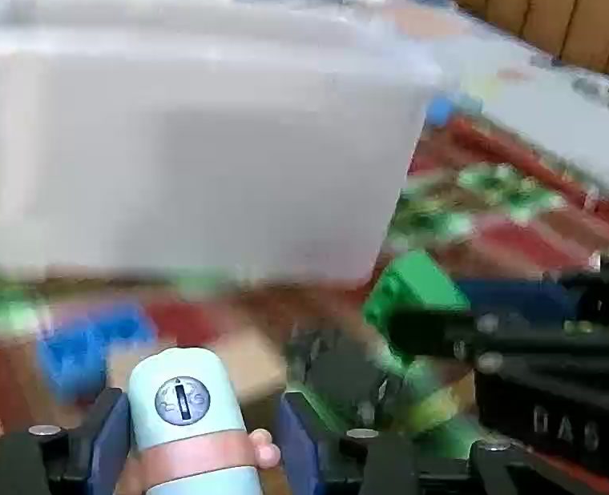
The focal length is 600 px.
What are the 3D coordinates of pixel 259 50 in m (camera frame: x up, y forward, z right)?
(0.092, 0.268, -0.019)

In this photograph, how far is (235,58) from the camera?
261mm

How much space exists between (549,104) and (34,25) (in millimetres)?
607

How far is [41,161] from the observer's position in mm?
272

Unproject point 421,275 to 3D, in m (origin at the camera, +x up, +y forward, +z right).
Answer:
(-0.010, 0.218, 0.044)

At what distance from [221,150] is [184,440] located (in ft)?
0.616

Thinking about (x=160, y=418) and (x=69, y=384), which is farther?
(x=69, y=384)

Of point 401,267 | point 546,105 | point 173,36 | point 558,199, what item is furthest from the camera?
point 546,105

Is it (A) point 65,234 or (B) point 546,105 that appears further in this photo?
(B) point 546,105

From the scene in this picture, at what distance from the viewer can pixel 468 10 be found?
109.3 cm

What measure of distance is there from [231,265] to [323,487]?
9.72 inches

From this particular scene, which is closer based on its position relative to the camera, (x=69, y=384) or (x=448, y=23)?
(x=69, y=384)

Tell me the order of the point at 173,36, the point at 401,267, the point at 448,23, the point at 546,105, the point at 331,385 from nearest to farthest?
the point at 401,267 < the point at 331,385 < the point at 173,36 < the point at 546,105 < the point at 448,23

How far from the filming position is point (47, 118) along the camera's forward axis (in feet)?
0.851

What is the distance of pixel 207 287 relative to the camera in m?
0.329

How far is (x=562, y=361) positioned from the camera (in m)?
0.139

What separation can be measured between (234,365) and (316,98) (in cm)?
13.5

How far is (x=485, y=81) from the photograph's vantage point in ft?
2.486

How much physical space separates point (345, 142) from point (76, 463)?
0.240m

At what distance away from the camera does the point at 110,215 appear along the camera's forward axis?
0.300 meters

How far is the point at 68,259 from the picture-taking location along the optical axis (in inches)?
12.16

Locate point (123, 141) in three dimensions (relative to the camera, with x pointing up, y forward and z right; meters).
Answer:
(0.052, 0.277, -0.087)

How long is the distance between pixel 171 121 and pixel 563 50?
91.3 centimetres
